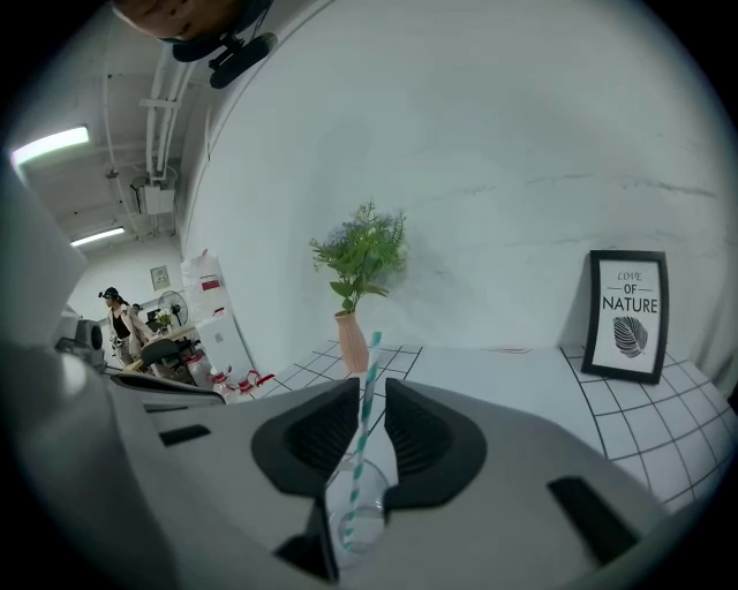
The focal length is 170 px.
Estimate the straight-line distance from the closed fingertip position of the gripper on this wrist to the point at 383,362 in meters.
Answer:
0.291

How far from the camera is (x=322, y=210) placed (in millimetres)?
454

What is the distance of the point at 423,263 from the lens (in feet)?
1.169

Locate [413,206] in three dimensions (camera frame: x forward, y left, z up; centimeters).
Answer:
(33.4, -8.7, 18.1)

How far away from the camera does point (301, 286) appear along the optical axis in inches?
23.05

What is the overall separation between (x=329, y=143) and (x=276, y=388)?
64.4cm

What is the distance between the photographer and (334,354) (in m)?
0.464

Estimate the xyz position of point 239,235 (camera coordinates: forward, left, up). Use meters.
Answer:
(0.781, 0.711, 0.316)

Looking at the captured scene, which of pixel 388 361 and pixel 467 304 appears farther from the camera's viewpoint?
pixel 388 361

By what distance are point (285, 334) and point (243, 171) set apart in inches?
32.66

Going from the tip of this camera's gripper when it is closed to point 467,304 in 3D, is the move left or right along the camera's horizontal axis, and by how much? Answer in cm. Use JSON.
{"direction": "right", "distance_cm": 20.4}

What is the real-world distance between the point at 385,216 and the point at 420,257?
121mm

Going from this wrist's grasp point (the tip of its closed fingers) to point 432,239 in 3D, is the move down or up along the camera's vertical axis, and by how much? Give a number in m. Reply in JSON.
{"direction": "up", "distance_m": 0.165}

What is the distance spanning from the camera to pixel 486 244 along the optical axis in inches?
11.21

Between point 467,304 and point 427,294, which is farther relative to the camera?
point 427,294

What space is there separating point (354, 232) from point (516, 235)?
29.7 cm

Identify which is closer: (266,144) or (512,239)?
(512,239)

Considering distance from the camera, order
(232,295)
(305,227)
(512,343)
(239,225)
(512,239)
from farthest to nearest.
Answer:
1. (232,295)
2. (239,225)
3. (305,227)
4. (512,343)
5. (512,239)

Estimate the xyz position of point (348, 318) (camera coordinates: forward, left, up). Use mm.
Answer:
(347, 46, -49)

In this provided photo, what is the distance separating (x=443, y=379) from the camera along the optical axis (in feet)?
0.937

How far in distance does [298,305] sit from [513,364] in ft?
2.171

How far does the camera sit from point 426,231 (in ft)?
1.099

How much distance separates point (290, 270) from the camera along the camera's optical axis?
1.964 ft

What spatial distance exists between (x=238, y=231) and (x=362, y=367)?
958 millimetres

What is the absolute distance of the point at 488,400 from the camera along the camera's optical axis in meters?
0.215

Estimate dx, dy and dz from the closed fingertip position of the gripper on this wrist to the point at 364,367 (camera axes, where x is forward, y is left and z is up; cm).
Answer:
(25.3, 0.7, -10.4)

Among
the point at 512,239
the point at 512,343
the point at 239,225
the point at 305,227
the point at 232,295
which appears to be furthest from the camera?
the point at 232,295
